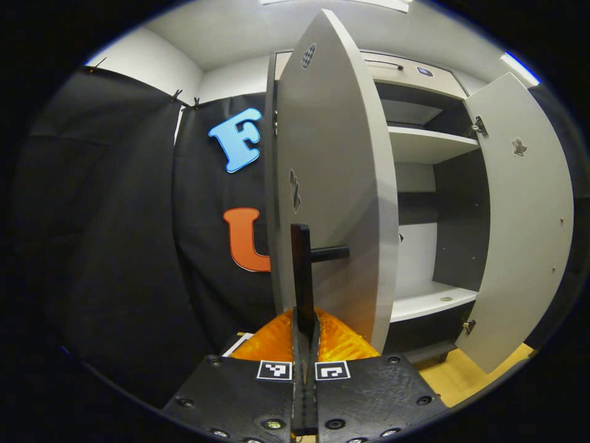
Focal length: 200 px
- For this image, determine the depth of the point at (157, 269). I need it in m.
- around 0.647 meters
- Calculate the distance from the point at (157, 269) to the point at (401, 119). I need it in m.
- around 1.084 meters
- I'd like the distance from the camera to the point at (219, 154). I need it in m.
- around 0.760 meters
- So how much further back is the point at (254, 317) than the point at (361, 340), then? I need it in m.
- around 0.672 meters
